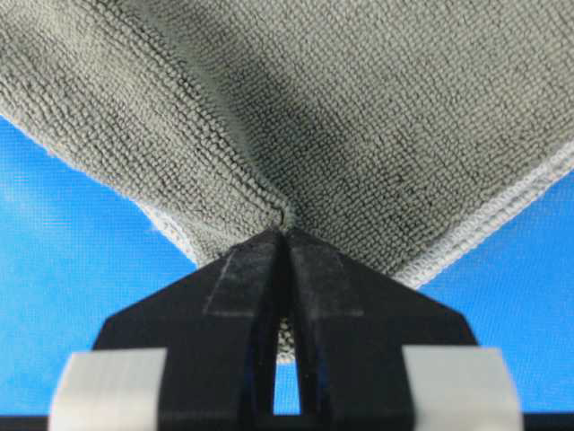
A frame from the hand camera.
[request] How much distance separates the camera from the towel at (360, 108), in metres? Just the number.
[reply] 0.178
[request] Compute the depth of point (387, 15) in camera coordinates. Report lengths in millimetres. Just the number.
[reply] 176
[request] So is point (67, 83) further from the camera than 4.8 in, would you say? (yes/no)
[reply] yes
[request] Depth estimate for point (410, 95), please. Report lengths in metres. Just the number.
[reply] 0.178
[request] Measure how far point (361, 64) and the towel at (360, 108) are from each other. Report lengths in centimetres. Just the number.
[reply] 1.3
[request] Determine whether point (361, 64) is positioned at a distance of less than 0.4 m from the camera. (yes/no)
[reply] yes
